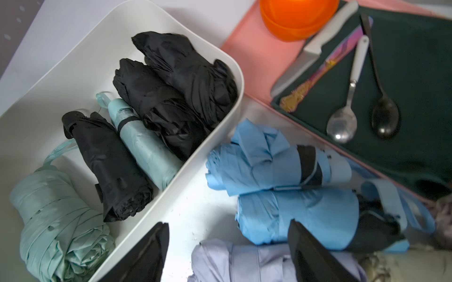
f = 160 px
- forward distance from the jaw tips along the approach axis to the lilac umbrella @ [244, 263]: 3.5 cm
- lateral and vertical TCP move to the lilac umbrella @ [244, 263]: right by 1.9 cm, then down by 10.1 cm
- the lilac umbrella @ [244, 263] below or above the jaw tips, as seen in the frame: below
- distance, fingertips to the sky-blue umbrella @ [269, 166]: 10.6 cm
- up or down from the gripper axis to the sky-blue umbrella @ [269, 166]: down
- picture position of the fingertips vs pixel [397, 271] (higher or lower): higher
